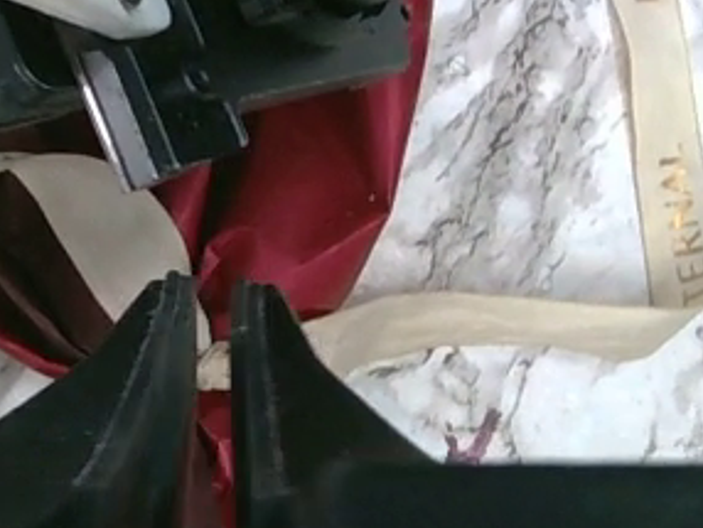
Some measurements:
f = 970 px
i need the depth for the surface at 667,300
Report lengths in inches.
About 12.4 inches
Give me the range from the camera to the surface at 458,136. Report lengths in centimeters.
About 29.0 centimeters
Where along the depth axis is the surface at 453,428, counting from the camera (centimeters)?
About 28.8 centimeters
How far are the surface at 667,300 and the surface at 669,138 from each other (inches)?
About 2.0 inches
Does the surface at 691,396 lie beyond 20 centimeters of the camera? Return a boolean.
True
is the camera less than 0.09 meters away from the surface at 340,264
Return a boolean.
False
